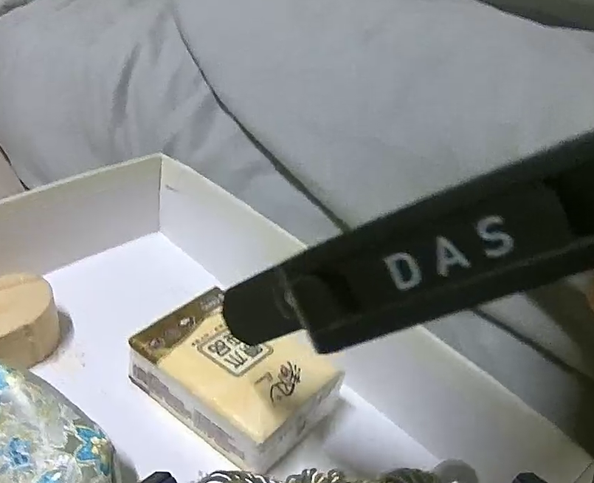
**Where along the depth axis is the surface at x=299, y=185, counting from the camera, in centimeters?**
27.0 centimeters

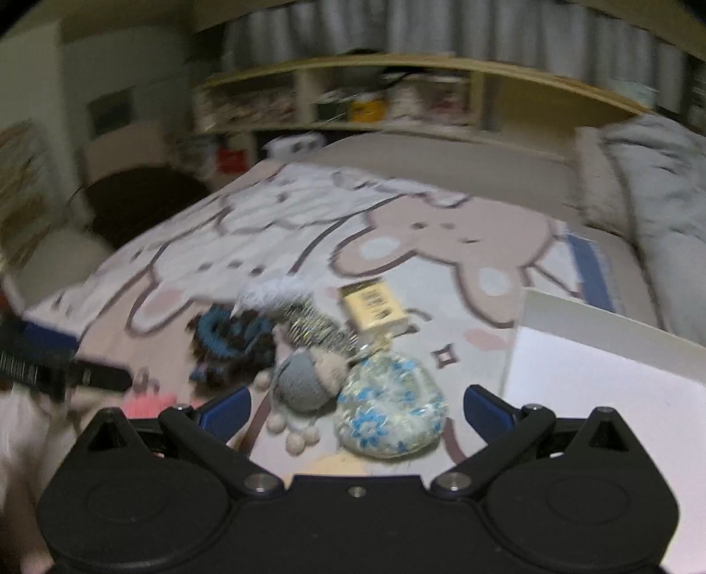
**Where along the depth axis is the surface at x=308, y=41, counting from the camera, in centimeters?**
123.7 centimeters

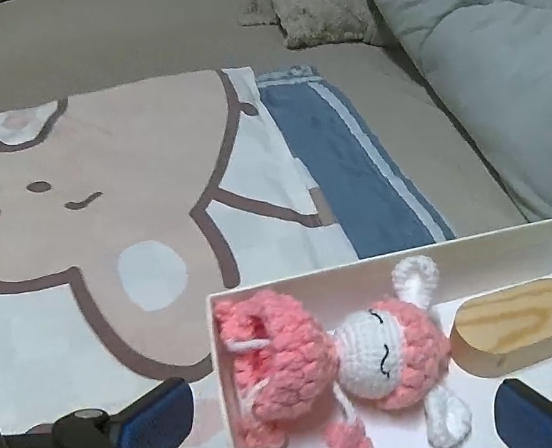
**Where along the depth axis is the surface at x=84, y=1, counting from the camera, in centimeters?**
78.8 centimeters

